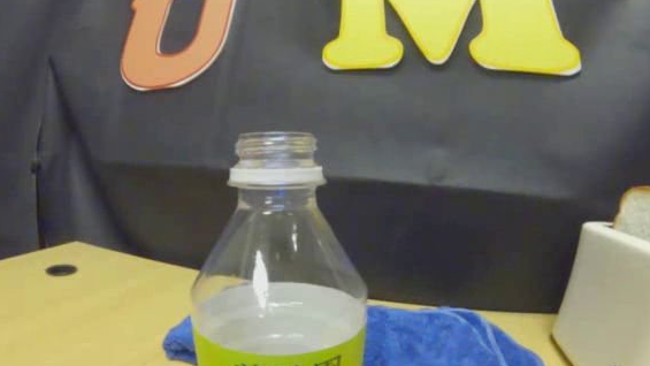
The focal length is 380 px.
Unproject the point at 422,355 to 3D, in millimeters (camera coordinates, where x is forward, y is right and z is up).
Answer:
(303, 97, -180)

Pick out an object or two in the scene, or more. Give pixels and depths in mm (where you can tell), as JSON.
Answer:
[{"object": "water bottle", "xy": [280, 333]}, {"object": "blue towel", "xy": [445, 350], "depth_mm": 309}, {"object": "white toaster", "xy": [647, 321]}]

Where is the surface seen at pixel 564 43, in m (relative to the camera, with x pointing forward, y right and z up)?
(0.365, 0.309, 0.209)

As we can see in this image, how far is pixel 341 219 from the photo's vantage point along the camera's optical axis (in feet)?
1.562

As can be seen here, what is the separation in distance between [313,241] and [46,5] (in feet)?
3.989

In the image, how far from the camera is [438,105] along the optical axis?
1.415 feet

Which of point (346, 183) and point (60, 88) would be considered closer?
point (346, 183)

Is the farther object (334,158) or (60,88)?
(60,88)

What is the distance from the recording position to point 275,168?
111mm

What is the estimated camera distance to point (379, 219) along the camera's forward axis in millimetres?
459

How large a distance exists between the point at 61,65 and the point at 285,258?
102.5 centimetres

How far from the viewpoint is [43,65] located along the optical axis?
771 mm

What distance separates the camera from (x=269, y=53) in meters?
0.524

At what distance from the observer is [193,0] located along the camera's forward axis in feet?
1.990

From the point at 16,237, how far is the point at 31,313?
60.6 cm

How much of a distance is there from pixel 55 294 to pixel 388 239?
1.526ft

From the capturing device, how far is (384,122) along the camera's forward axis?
455 millimetres

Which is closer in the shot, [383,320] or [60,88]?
[383,320]
